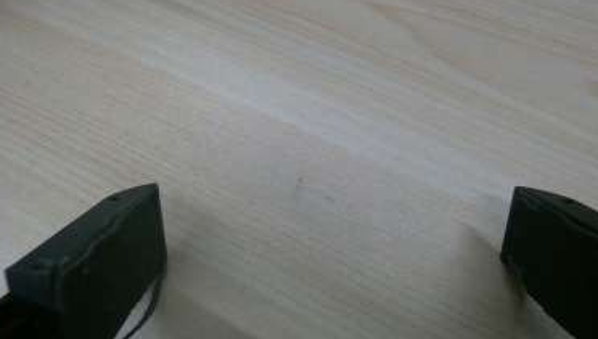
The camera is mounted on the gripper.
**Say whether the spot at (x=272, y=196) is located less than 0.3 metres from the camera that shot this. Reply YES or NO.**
YES

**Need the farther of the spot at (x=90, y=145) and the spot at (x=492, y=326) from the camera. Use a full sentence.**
When the spot at (x=90, y=145) and the spot at (x=492, y=326) are compared by camera distance, the farther is the spot at (x=90, y=145).

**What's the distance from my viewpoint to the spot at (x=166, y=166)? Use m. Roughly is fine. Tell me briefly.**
The spot at (x=166, y=166) sits 0.11 metres from the camera.

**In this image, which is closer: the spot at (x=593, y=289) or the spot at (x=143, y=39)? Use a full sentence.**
Weighing the spot at (x=593, y=289) against the spot at (x=143, y=39) for camera distance, the nearer is the spot at (x=593, y=289).

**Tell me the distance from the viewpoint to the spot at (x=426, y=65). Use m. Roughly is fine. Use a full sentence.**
The estimated depth of the spot at (x=426, y=65) from the camera is 0.13 metres.

